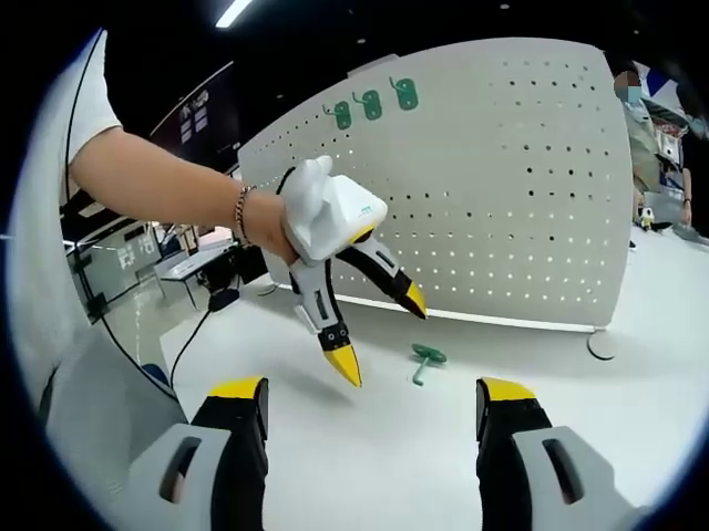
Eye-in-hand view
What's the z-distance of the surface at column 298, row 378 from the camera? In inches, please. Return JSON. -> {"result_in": 10.7}
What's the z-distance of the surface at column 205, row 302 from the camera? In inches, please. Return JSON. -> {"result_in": 23.2}
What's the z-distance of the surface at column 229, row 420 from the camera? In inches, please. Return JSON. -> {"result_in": 2.5}
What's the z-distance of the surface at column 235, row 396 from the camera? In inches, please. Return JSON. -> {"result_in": 3.1}
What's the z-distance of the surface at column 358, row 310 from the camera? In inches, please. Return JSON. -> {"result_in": 16.1}
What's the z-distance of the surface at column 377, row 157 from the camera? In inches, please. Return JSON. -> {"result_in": 11.4}
